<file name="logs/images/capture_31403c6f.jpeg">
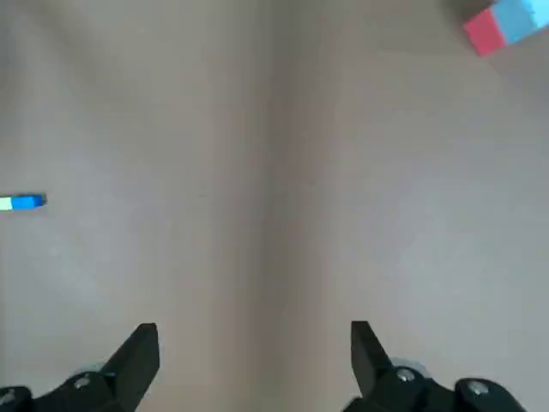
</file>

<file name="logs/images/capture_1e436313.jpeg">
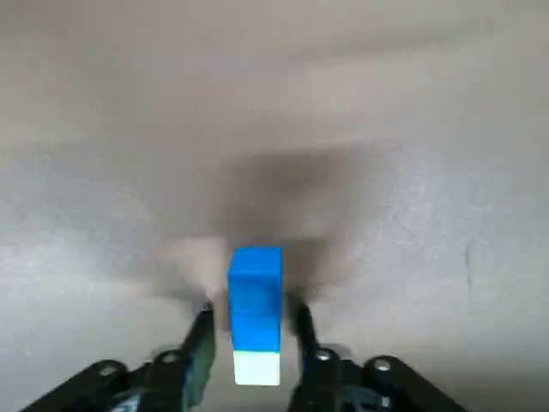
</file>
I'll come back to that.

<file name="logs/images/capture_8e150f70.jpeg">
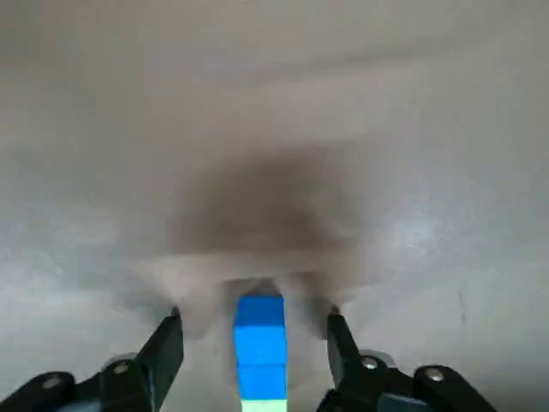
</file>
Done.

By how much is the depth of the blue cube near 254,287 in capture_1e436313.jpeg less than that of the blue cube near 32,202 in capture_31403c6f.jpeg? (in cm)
44.5 cm
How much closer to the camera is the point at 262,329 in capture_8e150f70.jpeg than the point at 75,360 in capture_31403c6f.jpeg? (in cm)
51.3 cm
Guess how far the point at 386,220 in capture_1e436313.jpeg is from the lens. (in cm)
13.4 cm
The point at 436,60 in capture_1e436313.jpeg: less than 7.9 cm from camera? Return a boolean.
False
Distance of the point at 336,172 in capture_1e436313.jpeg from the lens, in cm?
12.8 cm
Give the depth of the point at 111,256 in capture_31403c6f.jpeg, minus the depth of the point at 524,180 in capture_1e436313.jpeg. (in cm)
47.9 cm
